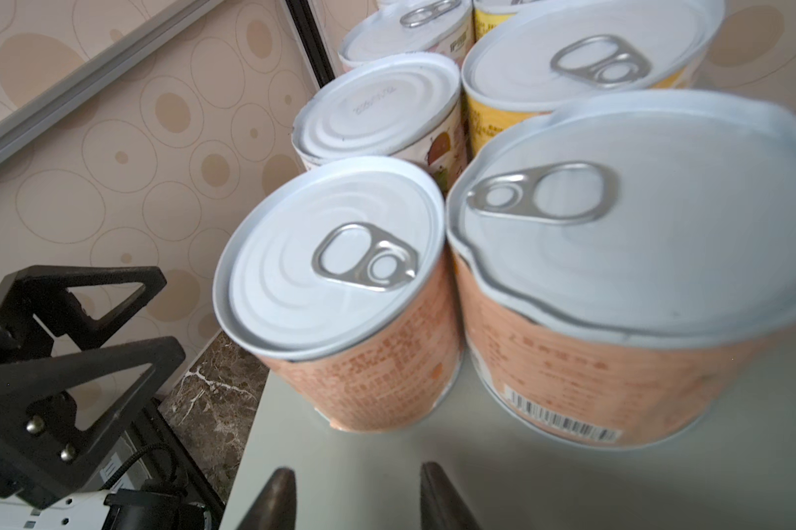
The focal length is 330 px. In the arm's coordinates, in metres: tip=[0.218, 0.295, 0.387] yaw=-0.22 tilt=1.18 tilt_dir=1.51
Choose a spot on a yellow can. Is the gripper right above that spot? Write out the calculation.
Yellow can: at (589, 48)
Spot straight below the gripper: (380, 499)
Offset right in the picture ≈ 0.100 m
Offset up in the picture ≈ 0.113 m
Picture right, in the arm's axes = (cos(yaw), sin(yaw)) = (cos(-0.22), sin(-0.22)) = (0.976, -0.218)
Picture up, in the arm's axes = (-sin(yaw), cos(yaw)) = (0.218, 0.976)
Move = offset right × picture right + offset up × picture up = 0.100 × (0.976, -0.218) + 0.113 × (0.218, 0.976) = (0.122, 0.088) m
New position = tip + move = (0.218, 0.295) + (0.122, 0.088) = (0.340, 0.383) m
Distance to move = √(0.122² + 0.088²) = 0.150 m
Lined up (within 0.02 m)? 0.150 ≥ 0.02, so no
